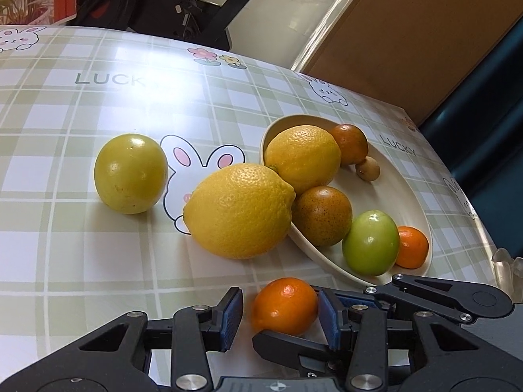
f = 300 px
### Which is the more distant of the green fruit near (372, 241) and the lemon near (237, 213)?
green fruit

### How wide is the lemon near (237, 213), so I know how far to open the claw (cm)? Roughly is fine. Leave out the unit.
5

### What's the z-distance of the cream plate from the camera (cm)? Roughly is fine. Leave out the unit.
32

